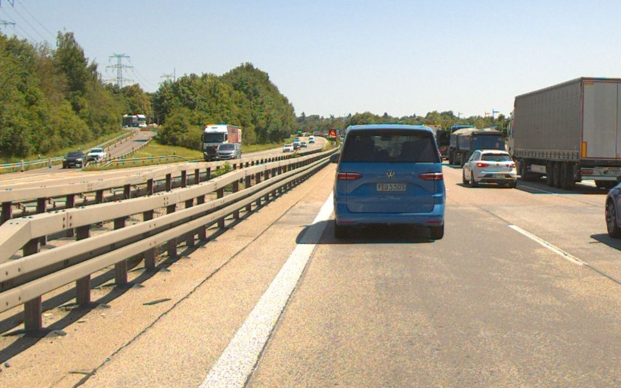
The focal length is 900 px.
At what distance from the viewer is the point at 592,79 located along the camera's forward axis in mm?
30785

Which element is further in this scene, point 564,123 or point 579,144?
point 564,123

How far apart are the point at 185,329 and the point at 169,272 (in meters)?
3.77

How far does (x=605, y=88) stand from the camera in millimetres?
30784

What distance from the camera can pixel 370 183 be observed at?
1438cm

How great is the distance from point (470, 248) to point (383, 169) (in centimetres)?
187

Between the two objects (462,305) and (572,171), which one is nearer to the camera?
(462,305)

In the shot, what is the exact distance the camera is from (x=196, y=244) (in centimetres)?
1468

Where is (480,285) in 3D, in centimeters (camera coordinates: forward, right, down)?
(999, 189, 98)

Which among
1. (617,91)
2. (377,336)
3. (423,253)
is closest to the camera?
(377,336)

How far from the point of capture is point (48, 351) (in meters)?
7.07

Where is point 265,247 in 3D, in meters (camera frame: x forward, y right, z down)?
(14.33, -0.70, 0.79)

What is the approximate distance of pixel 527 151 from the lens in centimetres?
4053

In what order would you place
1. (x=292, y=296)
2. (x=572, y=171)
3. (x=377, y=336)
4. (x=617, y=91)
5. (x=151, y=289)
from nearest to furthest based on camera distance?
(x=377, y=336)
(x=292, y=296)
(x=151, y=289)
(x=617, y=91)
(x=572, y=171)

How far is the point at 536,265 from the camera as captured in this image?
11.6 m

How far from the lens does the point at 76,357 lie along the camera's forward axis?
683cm

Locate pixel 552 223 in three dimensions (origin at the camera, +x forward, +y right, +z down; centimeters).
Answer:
(1798, 491, 58)

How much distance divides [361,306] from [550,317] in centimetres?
185

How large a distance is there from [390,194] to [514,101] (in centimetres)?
3148

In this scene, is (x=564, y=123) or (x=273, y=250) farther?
(x=564, y=123)

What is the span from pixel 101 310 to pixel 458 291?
3670 mm

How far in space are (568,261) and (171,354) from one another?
678 cm

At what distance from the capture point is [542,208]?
22.1 m
